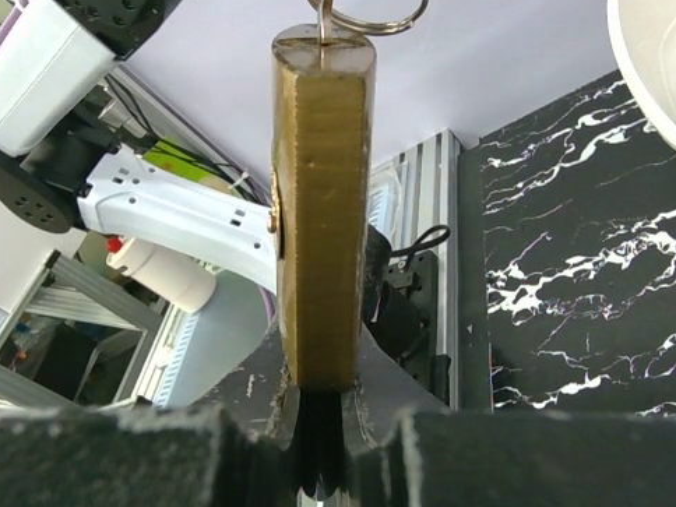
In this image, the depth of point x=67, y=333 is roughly 265 centimeters.
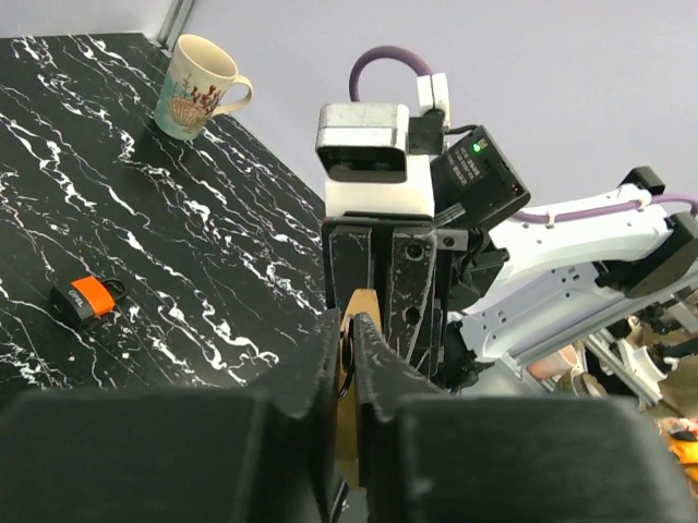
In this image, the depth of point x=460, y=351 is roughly 60 centimeters.
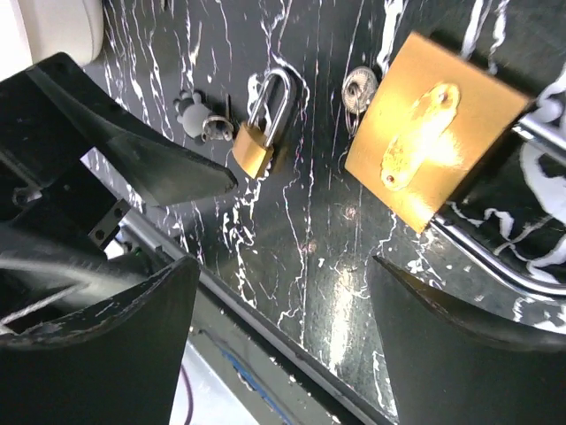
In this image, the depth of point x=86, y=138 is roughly 20 centimeters.
